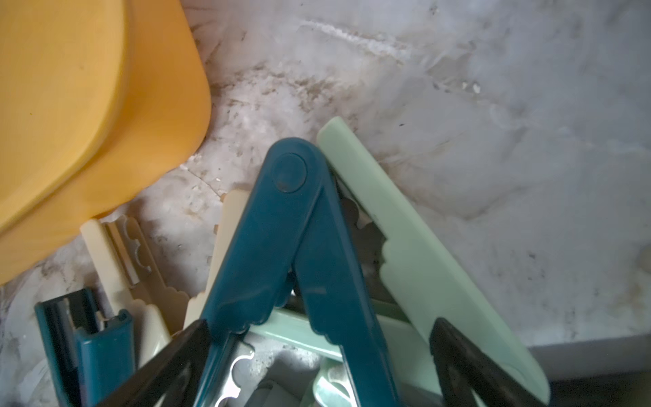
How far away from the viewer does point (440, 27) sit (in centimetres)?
12.2

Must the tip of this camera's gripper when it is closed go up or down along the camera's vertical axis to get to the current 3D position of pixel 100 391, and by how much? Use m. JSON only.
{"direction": "down", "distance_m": 0.037}

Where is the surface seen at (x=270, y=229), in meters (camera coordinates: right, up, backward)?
(-0.021, -0.011, -0.097)

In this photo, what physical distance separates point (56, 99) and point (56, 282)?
0.187m

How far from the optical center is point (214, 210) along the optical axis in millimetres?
153

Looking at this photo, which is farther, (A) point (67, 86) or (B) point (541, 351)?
(B) point (541, 351)

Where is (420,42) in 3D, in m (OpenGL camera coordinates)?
(0.054, 0.081, -0.124)

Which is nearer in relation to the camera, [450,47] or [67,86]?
[67,86]

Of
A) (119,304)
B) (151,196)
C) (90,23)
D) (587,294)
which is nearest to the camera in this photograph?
(90,23)

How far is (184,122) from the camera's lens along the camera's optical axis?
0.395 ft

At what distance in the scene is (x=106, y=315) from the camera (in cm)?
17.5

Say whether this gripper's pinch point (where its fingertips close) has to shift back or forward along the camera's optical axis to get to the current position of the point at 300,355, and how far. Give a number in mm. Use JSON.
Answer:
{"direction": "forward", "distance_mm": 43}

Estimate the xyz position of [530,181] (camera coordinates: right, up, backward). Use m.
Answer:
(0.103, 0.010, -0.112)

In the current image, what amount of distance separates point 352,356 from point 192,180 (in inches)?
5.55

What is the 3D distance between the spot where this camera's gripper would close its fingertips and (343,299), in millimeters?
17

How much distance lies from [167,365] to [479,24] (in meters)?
0.191

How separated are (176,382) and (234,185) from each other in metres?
0.099

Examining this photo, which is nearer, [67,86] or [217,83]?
[67,86]

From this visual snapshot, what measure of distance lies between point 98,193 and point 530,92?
0.745 ft

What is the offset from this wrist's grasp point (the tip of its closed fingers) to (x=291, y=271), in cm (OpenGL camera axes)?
(-1.3, 2.3, -0.3)

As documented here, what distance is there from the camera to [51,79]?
0.084 m

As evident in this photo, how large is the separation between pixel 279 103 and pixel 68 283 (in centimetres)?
22.0

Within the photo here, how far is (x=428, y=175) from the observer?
0.122 m

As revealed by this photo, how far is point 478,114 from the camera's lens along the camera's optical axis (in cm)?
11.7

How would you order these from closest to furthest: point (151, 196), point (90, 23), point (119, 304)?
point (90, 23)
point (119, 304)
point (151, 196)

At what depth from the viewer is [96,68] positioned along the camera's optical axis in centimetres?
8.0

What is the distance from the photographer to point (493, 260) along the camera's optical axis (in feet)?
0.378
